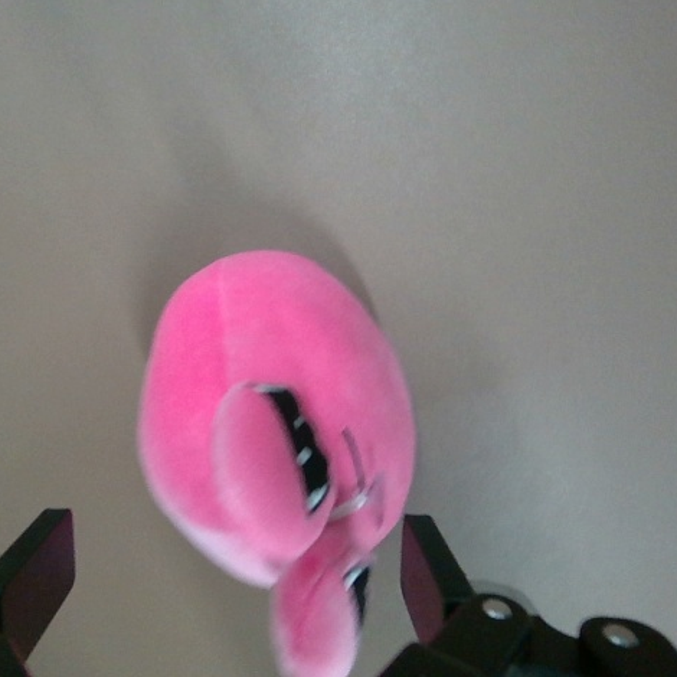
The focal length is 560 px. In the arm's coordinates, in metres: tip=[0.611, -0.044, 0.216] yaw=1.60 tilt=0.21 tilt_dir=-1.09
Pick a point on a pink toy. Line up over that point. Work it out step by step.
Pink toy: at (277, 438)
Where the gripper would land: (253, 516)
Error right in the image ≈ 0.006 m
Error up in the image ≈ 0.023 m
Image right, in the arm's axes = (cos(yaw), sin(yaw)) = (cos(1.60), sin(1.60)) = (-0.029, 1.000)
Image up, in the arm's axes = (-sin(yaw), cos(yaw)) = (-1.000, -0.029)
Move = error right × image right + error up × image up = 0.006 × (-0.029, 1.000) + 0.023 × (-1.000, -0.029) = (-0.023, 0.005) m
New position = tip + move = (0.611, -0.044) + (-0.023, 0.005) = (0.588, -0.039) m
Distance to move = √((-0.023)² + 0.005²) = 0.024 m
Lined up already (within 0.02 m)? 0.024 ≥ 0.02, so no
